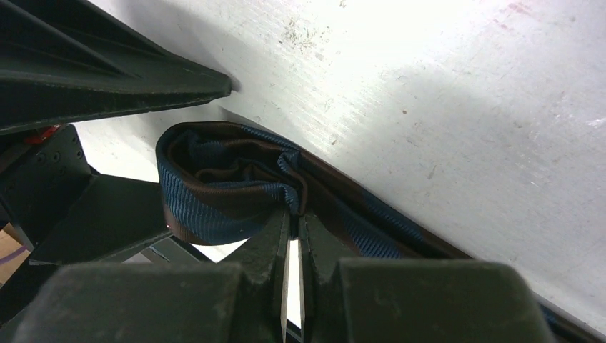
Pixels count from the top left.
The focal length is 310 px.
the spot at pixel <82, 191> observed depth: 173mm
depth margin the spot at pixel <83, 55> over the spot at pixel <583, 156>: 25mm
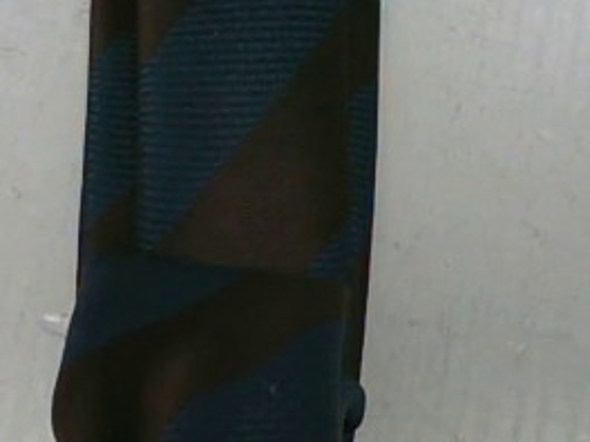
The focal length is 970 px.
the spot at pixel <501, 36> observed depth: 172mm
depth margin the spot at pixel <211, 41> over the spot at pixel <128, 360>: 21mm
